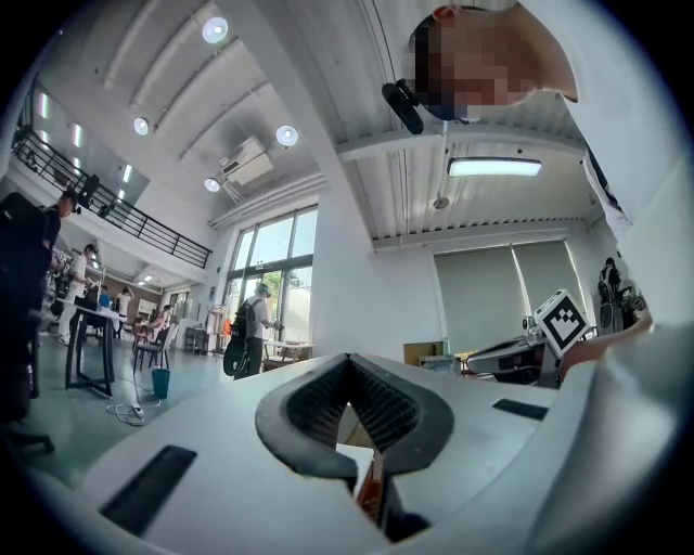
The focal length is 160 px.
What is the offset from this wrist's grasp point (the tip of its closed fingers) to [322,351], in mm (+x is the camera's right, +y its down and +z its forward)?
(-480, 1395, 2822)

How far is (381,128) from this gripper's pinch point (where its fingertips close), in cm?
199.6

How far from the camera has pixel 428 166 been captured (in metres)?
1.713

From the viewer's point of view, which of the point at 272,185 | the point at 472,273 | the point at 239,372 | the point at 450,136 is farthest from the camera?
the point at 272,185

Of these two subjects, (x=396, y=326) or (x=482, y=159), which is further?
(x=396, y=326)

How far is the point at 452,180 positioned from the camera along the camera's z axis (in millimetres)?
1855

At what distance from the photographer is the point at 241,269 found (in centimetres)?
501.0

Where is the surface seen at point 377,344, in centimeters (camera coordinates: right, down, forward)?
(53.7, 121.3, 274.6)

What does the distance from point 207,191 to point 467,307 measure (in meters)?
9.088

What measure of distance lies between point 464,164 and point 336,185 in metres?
1.402

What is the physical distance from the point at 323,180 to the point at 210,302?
5.410 meters

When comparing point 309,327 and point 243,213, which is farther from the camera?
point 243,213

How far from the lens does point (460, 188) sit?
6.427 ft

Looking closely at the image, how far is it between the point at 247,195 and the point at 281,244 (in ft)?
9.141

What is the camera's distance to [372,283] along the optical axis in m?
3.154

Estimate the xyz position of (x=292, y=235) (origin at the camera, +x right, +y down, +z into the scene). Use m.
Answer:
(-1.652, -1.198, 4.700)

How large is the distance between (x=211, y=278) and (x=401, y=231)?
6379 mm

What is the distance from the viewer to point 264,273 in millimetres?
4585

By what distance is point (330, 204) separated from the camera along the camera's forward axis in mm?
4208

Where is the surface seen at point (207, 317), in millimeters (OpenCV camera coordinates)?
(-4486, 1333, 4253)

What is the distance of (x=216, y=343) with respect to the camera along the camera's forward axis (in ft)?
13.934

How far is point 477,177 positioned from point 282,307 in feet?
15.200

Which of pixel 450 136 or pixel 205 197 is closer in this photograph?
pixel 450 136

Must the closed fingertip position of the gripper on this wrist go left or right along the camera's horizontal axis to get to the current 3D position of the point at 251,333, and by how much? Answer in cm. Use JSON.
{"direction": "left", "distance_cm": 126.8}

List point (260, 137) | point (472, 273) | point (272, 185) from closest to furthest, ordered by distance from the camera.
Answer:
1. point (472, 273)
2. point (260, 137)
3. point (272, 185)

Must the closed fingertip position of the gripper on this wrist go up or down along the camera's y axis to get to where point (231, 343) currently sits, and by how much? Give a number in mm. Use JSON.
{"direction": "down", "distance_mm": 825}

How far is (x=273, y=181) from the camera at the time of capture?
499.1 cm
